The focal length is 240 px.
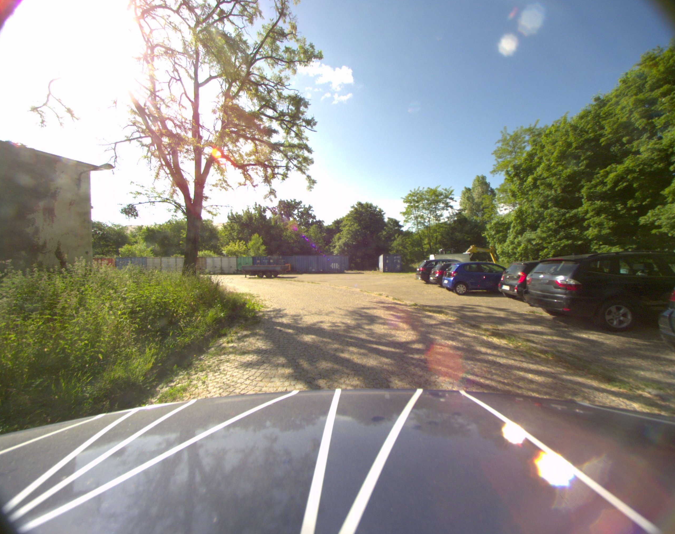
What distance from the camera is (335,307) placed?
9.03 m

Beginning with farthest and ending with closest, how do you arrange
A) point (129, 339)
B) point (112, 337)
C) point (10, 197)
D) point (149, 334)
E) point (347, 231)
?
point (347, 231), point (10, 197), point (149, 334), point (129, 339), point (112, 337)

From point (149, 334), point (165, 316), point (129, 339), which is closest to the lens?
point (129, 339)

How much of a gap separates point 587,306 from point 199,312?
9060 millimetres

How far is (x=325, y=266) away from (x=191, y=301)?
28.6m

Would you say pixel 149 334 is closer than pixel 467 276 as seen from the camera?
Yes

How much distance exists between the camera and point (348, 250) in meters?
47.0

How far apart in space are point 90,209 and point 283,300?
9.28 metres

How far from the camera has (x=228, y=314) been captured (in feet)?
22.1

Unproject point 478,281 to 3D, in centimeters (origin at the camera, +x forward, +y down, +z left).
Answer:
(1046, 63, -614)

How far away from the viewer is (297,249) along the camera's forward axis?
187 ft

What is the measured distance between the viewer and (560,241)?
1961 cm

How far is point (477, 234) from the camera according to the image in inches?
1666

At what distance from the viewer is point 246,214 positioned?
51.7m

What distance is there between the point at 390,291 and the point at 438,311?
5222 millimetres

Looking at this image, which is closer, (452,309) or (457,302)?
(452,309)

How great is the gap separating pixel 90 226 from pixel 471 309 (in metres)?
15.9

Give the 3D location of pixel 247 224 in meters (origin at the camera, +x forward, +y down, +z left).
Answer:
(53.60, -9.28, 19.88)

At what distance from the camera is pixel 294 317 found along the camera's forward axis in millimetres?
7597

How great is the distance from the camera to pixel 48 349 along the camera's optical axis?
2713 mm

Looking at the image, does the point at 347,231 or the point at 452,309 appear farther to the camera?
the point at 347,231

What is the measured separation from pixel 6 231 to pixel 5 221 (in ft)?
1.17

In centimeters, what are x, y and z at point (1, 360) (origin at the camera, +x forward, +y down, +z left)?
(254, 98, 352)
